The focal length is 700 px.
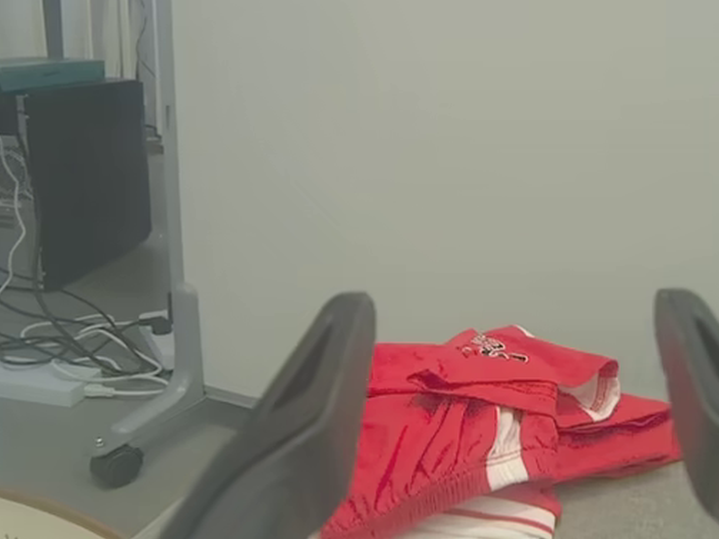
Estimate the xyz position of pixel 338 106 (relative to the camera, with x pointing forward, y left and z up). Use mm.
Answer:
(947, 24, 214)

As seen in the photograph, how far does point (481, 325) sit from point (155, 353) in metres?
0.822

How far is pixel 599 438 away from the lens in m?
0.417

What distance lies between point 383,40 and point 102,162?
126.5 centimetres

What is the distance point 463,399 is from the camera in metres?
0.397

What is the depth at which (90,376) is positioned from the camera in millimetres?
1417

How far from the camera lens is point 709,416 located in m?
0.072

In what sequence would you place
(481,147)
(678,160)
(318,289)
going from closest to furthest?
(678,160) < (481,147) < (318,289)

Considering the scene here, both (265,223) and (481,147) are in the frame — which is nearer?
(481,147)

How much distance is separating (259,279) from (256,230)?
0.242 feet

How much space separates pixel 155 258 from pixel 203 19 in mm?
1170

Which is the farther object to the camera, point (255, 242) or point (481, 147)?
point (255, 242)

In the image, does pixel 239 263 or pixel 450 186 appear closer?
pixel 450 186

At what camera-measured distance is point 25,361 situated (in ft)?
4.864

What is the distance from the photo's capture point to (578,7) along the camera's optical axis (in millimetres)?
750

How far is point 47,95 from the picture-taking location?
1714 millimetres

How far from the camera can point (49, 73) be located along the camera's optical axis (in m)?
1.714

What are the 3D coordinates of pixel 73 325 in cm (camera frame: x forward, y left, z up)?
(165.4, 58.8, -11.7)

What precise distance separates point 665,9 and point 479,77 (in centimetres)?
23.1

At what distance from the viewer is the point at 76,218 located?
74.65 inches

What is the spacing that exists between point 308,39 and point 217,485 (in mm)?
924

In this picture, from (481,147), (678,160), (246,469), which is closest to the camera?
(246,469)

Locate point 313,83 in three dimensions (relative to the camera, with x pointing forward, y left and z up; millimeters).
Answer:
(956, 56, 245)
